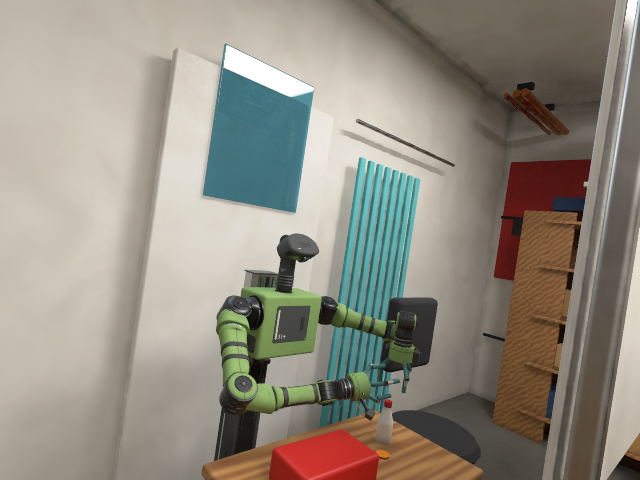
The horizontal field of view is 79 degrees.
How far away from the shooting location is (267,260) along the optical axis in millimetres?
2072

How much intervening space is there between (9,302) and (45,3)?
43.50 inches

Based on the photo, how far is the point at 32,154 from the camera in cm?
143.8

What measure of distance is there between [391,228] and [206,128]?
1.631 m

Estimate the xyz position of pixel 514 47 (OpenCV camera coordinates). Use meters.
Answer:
(1.437, -1.422, 2.867)

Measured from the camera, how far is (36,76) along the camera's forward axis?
1421mm

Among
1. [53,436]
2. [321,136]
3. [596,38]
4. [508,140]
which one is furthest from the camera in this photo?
[508,140]

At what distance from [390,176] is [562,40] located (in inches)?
58.64

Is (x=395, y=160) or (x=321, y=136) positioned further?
(x=395, y=160)

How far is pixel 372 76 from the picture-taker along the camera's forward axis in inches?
103.03

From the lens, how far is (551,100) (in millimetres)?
3673

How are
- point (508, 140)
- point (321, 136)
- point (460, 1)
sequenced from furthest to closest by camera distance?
point (508, 140)
point (460, 1)
point (321, 136)

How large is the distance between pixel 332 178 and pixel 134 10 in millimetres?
1332

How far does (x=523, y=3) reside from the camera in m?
2.371

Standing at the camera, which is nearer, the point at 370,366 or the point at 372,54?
the point at 370,366

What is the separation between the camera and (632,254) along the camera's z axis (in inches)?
21.34

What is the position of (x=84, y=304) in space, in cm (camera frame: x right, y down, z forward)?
(-97.4, 26.7, 160.6)

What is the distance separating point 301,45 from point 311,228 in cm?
103.8

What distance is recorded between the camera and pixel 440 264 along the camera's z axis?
136.58 inches

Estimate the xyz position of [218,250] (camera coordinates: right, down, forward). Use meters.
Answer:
(-0.490, 0.051, 1.873)

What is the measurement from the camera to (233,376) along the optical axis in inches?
41.97

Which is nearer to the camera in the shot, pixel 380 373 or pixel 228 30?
pixel 380 373

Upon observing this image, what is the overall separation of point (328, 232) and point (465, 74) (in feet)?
6.792
